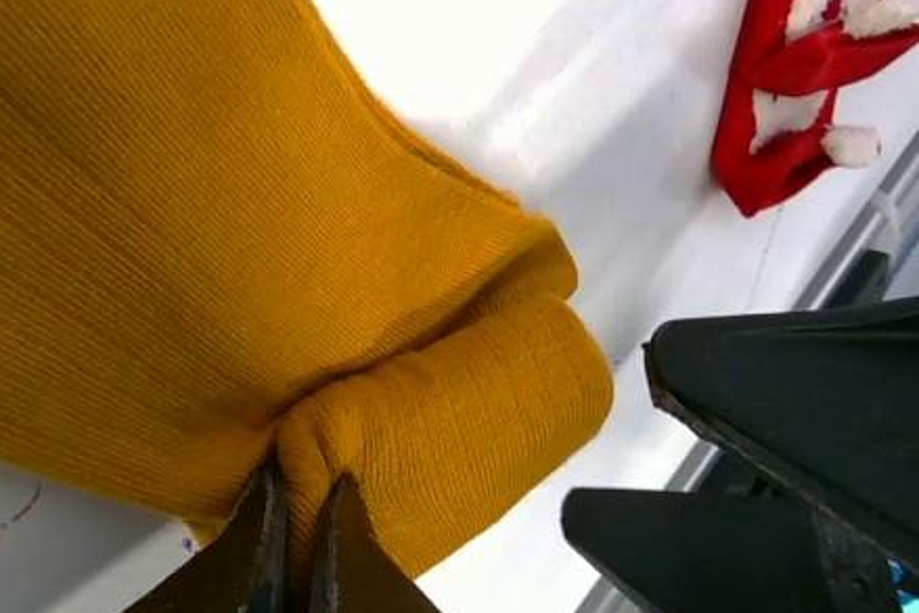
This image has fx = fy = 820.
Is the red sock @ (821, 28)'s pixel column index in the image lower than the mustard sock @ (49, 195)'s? no
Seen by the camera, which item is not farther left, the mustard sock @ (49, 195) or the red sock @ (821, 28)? the red sock
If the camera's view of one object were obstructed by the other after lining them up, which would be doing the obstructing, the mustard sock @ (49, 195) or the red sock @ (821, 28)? the mustard sock
